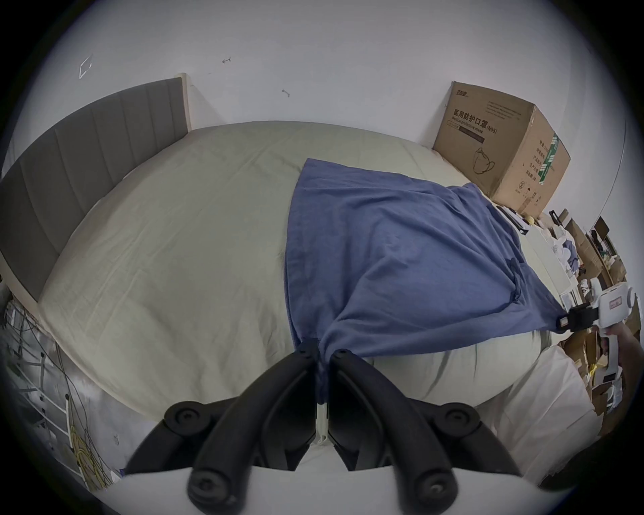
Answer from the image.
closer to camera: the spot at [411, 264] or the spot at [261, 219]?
spot at [411, 264]
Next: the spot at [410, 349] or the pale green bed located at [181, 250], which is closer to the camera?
spot at [410, 349]
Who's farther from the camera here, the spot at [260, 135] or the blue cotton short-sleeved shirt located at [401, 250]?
spot at [260, 135]
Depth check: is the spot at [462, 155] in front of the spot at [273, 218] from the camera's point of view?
nope
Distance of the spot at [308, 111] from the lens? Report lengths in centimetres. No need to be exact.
83
